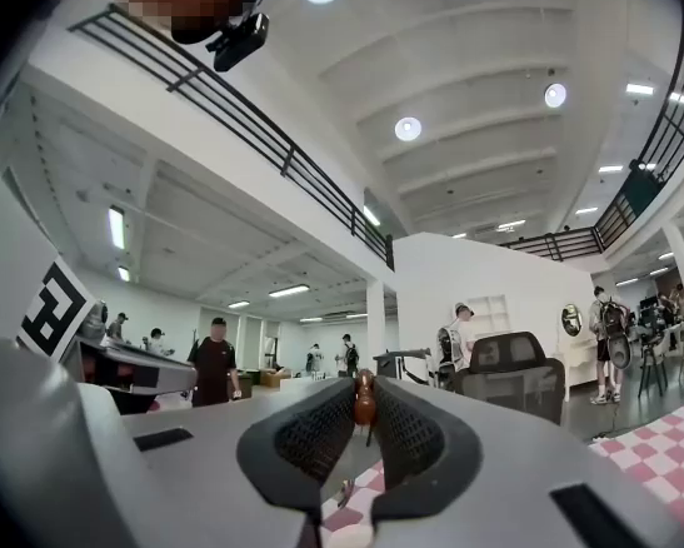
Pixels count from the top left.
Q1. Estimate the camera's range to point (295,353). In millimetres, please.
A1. 6574mm

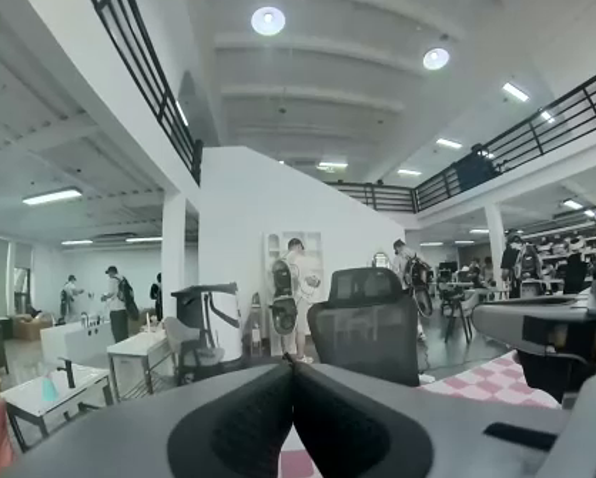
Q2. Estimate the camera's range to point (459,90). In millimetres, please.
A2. 4878mm

